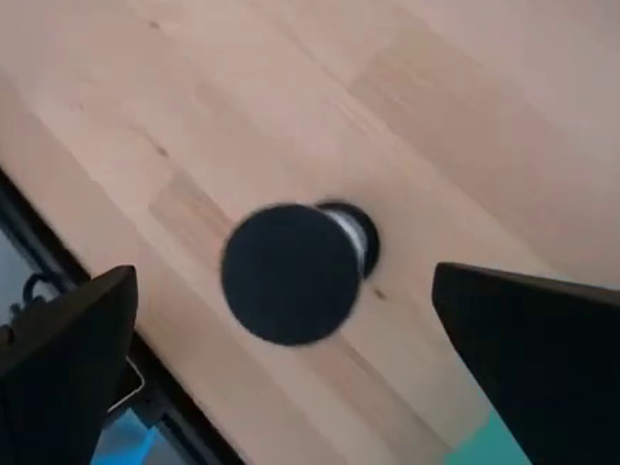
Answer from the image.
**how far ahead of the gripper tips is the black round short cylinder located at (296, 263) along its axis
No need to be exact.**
4cm

